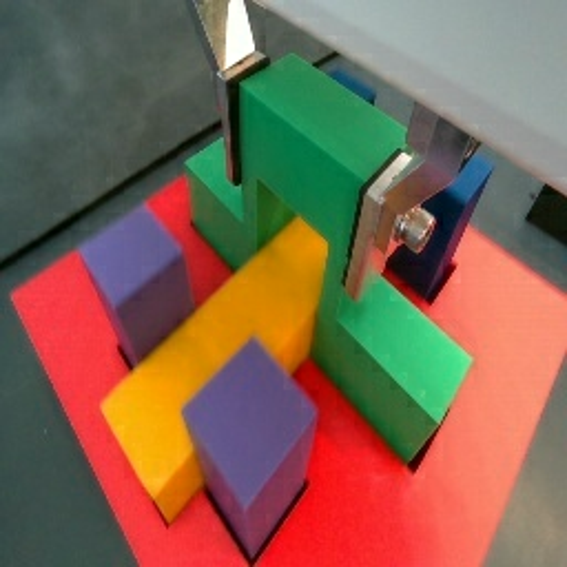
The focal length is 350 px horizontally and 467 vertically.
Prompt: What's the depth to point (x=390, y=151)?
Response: 11.8 centimetres.

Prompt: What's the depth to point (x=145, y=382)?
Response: 13.8 centimetres.

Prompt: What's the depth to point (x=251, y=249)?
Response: 18.3 centimetres.

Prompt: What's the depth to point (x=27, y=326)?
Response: 18.1 centimetres.

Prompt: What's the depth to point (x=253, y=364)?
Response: 11.2 centimetres.

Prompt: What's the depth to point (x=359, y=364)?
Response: 15.2 centimetres.

